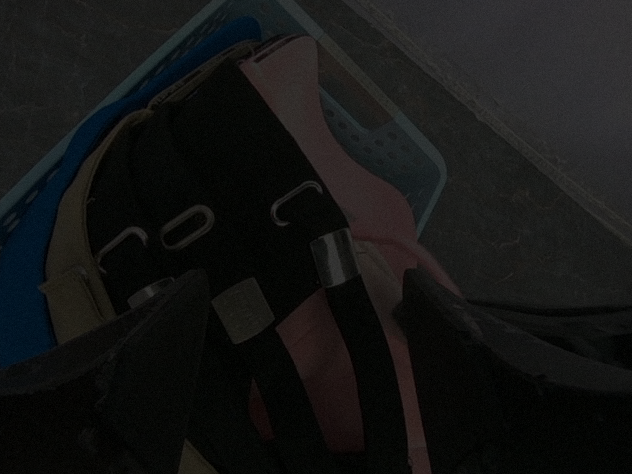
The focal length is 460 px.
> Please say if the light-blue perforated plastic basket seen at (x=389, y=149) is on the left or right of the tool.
right
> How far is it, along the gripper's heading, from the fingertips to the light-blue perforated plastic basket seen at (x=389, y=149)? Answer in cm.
20.1 cm
